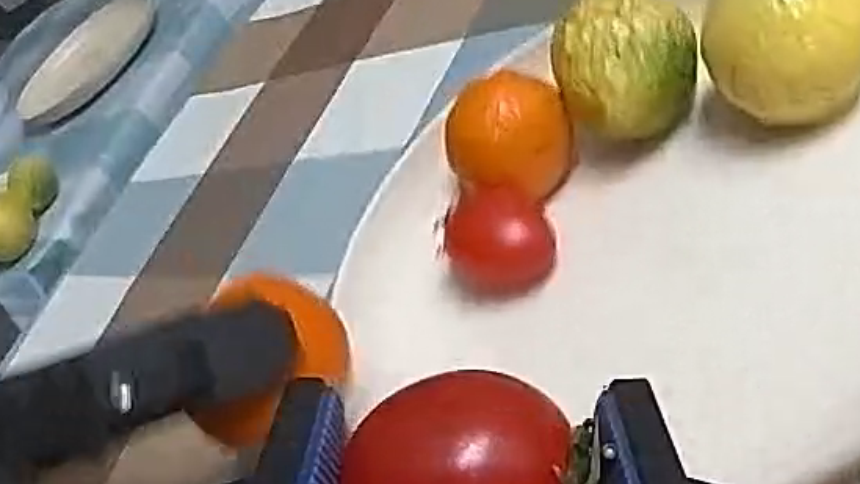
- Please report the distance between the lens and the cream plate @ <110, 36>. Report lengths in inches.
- 40.7 inches
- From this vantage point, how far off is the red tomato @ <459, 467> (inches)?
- 4.5 inches
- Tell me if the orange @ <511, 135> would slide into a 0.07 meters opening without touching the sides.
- Yes
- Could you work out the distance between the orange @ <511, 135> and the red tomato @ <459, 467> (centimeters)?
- 18.6 centimeters
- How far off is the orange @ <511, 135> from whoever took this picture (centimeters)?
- 29.3 centimeters
